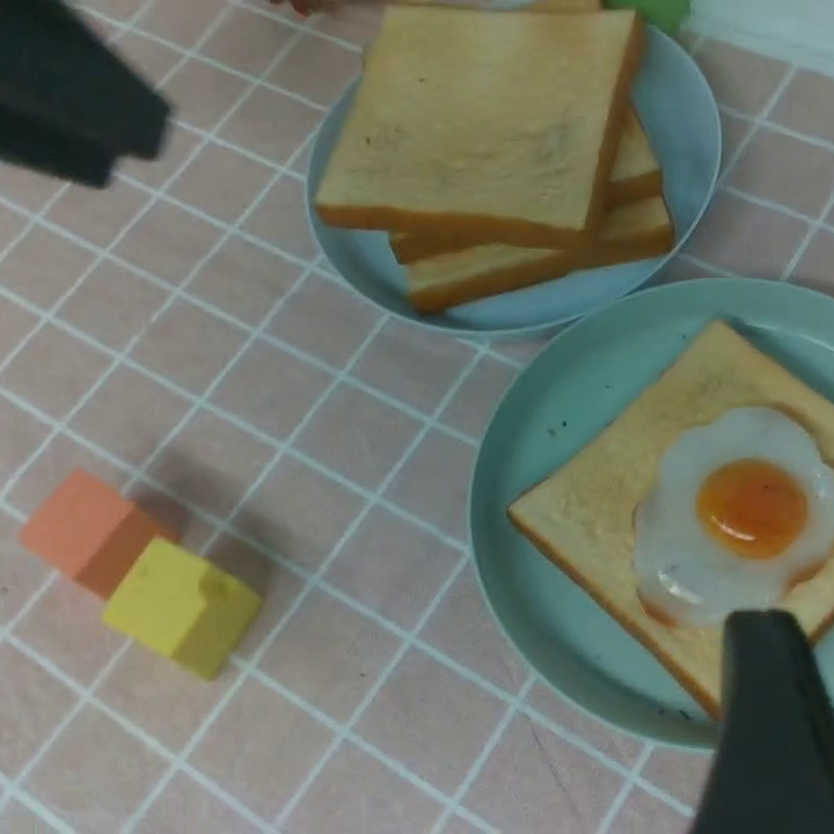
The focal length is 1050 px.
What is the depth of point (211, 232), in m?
0.514
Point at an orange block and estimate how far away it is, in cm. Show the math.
Pixel: (89, 531)
Endpoints: (46, 500), (132, 563)
Apparent span = sqrt((132 - 46)^2 + (563 - 500)^2) = 107 px
Real span ≈ 4.3 cm
Depth = focal length * real span / apparent span = 1050 * 4.3 / 107 = 42.2 cm
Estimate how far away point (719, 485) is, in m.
0.379
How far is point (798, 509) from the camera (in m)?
0.371
